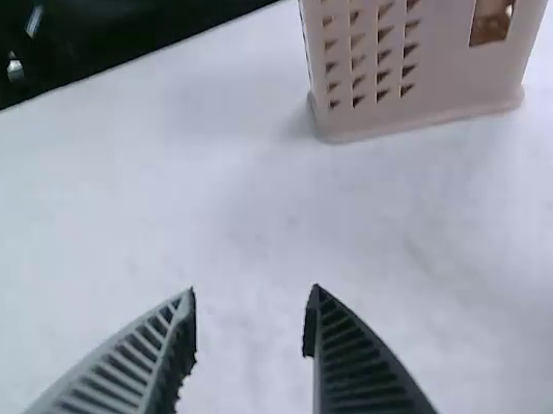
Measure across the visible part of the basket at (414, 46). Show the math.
Real size ~ 13.7 cm
Edges: (306, 53), (529, 53)
Size in pixels = 529 - 306 = 223 px
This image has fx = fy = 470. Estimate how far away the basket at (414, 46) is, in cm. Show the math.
Distance from the camera = focal length * real size / size in pixels = 470 * 13.7 / 223 = 28.9 cm
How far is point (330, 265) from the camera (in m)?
0.276
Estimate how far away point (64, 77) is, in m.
0.783
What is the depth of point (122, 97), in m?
0.446
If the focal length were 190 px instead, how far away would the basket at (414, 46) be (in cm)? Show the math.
Distance from the camera = focal length * real size / size in pixels = 190 * 13.7 / 223 = 11.7 cm
